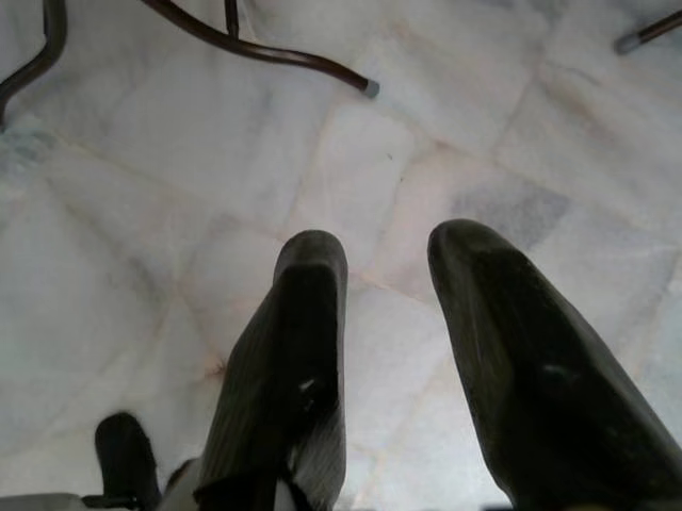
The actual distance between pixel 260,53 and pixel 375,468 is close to 61.1 centimeters.
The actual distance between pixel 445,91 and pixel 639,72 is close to 34.2 centimeters.
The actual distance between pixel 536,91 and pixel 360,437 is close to 62.8 centimeters.
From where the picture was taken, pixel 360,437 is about 63.4 centimeters away.
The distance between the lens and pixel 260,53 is 57.7 centimeters.
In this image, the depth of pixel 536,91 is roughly 72.1 centimeters.
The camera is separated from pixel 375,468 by 62.8 centimeters.
